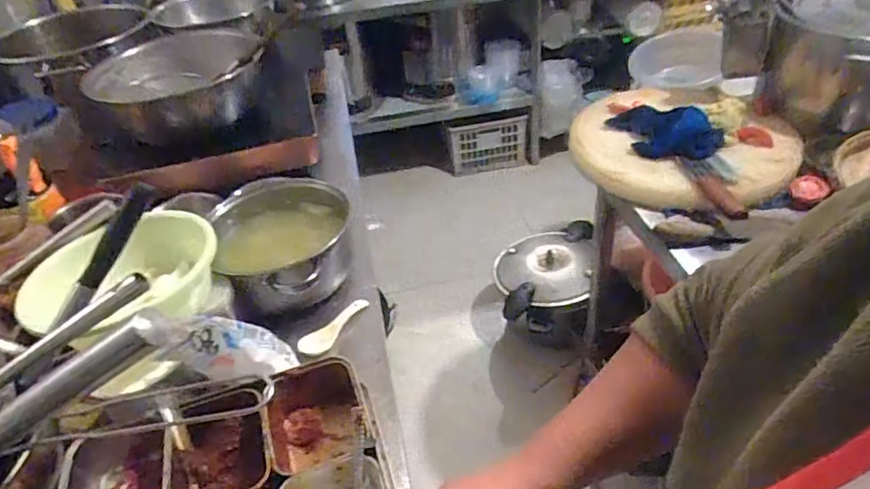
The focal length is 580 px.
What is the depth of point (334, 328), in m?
0.816
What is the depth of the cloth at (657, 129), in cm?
111.1
